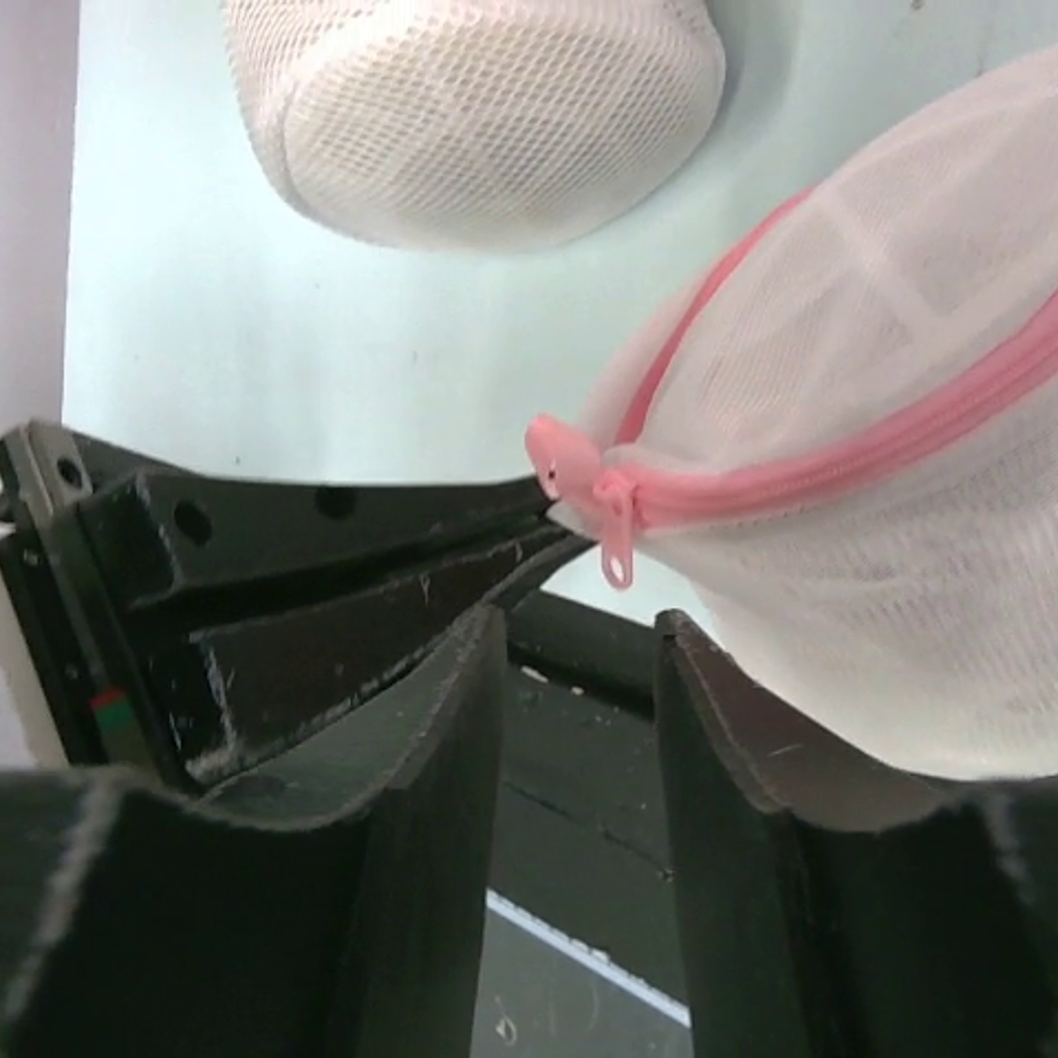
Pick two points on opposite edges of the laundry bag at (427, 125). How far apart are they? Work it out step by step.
Actual size ≈ 15.9 cm
Edges: (245, 125), (710, 125)
Apparent size = 710 - 245 = 465 px
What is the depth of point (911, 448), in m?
0.14
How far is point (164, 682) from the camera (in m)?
0.14
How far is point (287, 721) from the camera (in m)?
0.14
